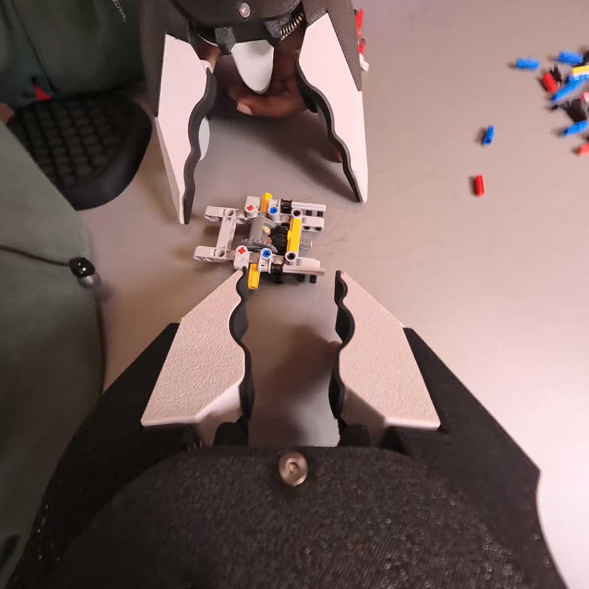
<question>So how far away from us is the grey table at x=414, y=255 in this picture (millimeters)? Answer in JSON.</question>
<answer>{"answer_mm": 168}</answer>
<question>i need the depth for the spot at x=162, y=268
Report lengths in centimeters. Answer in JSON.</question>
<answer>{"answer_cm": 19.9}</answer>
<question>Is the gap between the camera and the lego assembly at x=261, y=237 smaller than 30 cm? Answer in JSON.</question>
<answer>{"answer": true}</answer>
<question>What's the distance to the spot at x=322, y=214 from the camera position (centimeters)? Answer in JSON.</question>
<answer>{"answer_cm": 18.1}</answer>
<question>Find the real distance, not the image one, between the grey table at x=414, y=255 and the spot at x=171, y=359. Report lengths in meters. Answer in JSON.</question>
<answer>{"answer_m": 0.158}</answer>
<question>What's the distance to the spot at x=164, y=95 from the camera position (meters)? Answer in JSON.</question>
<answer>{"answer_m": 0.146}</answer>
